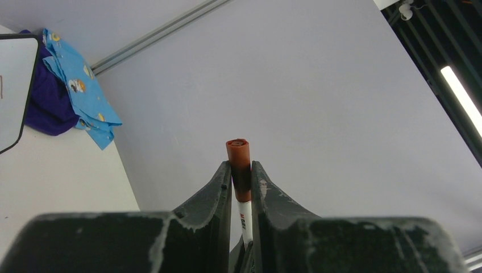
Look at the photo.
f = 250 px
Question: Relative to my fingertips, how far to the side is the whiteboard near (19, 45) (cm)? Roughly is fine. Tell me briefly.
Answer: Probably 31 cm left.

Question: Distance from the jaw tips to the whiteboard near (19, 45) along the approach axis (cm)? Roughly is fine. Tell me briefly.
Answer: Approximately 24 cm.

